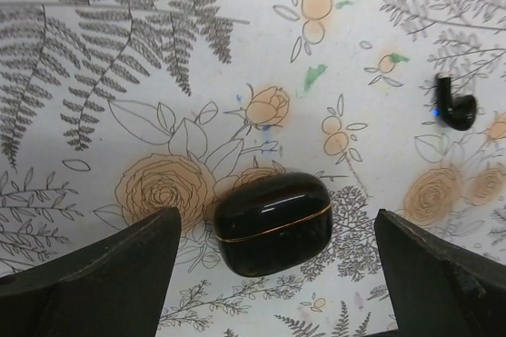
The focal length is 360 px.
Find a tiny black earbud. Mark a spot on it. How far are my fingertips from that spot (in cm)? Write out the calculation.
Where the fingertips would meet: at (277, 219), depth ≈ 14.9 cm
Tiny black earbud: at (456, 111), depth ≈ 17.4 cm
Forward = object depth - fingertip depth = 17.4 - 14.9 = 2.5 cm
Right of the fingertips ≈ 8.8 cm
Down from the fingertips ≈ -5.0 cm
Distance = sqrt(forward^2 + right^2 + down^2) = sqrt(2.5^2 + 8.8^2 + (-5.0)^2) = 10.4 cm
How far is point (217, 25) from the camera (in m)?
0.129
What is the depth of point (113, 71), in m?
0.124
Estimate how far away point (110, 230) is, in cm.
14.9
